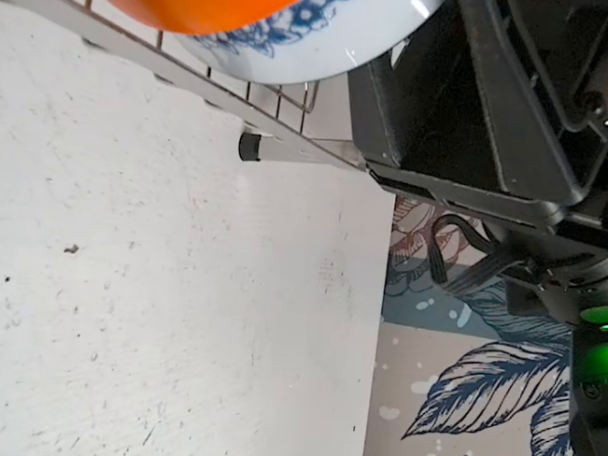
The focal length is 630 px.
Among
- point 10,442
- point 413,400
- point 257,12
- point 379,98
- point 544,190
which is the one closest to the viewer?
point 257,12

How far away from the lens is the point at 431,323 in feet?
2.74

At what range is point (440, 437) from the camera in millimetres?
827

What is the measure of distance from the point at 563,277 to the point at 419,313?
616mm

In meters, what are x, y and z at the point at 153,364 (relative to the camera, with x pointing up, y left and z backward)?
(-0.064, 0.075, -0.313)

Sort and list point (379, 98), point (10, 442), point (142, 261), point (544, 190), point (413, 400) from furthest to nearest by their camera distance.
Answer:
point (413, 400)
point (142, 261)
point (10, 442)
point (379, 98)
point (544, 190)

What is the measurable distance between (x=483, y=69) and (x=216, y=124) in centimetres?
21.4

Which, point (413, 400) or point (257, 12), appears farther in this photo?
point (413, 400)

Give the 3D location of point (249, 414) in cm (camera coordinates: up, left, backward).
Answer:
(-12.0, 3.7, -43.5)

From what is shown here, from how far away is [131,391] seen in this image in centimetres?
29.8

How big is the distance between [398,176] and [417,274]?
2.134 feet

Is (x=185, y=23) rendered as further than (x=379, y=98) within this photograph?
No

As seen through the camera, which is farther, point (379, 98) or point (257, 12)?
point (379, 98)

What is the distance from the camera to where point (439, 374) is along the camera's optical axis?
0.83 m

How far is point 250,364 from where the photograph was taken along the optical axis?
42.9 centimetres

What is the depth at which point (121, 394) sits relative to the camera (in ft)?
0.96

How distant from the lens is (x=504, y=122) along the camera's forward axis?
0.16 metres

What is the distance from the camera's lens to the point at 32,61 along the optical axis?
21.9 centimetres

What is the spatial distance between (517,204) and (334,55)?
0.229ft

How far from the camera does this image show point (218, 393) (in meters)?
0.38

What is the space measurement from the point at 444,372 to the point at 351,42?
28.97 inches

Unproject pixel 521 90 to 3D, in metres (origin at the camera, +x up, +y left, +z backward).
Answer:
(0.031, -0.053, -0.154)

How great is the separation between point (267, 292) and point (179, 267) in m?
0.12
